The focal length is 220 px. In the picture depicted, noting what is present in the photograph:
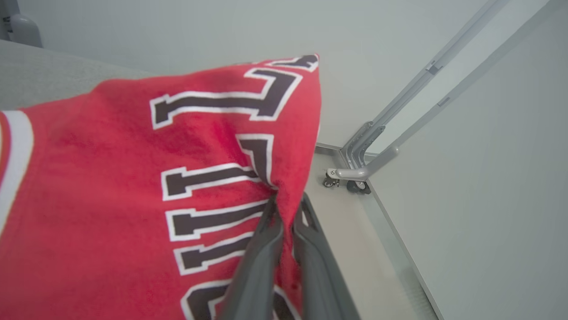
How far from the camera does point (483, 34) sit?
2.022ft

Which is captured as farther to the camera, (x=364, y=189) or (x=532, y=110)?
(x=364, y=189)

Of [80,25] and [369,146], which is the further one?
[369,146]

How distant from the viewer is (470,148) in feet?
1.79

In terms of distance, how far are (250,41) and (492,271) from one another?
769 mm

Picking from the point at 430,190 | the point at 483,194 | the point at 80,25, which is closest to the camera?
the point at 80,25

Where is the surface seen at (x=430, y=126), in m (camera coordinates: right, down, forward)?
(0.415, -0.094, 0.637)

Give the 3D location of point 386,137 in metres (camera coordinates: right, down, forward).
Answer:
(0.403, -0.087, 0.888)

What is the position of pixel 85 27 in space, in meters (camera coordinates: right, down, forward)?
(-0.383, -0.255, 0.433)

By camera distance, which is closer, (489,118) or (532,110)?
(532,110)

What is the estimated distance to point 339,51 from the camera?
1.953 feet

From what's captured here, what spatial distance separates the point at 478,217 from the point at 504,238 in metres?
0.06

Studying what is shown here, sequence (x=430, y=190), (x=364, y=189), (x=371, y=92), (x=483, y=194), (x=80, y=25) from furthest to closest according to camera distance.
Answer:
1. (x=364, y=189)
2. (x=371, y=92)
3. (x=430, y=190)
4. (x=483, y=194)
5. (x=80, y=25)

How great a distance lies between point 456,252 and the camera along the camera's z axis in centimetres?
54.9

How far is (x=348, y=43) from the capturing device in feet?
1.92

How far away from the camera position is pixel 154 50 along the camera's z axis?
49.4cm

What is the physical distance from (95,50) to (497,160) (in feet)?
2.97

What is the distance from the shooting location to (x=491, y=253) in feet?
1.59

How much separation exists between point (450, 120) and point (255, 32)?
540 millimetres

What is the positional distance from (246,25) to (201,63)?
13.3cm

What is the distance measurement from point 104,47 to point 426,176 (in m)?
0.84

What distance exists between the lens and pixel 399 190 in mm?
704

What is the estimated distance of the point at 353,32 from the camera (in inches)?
22.26
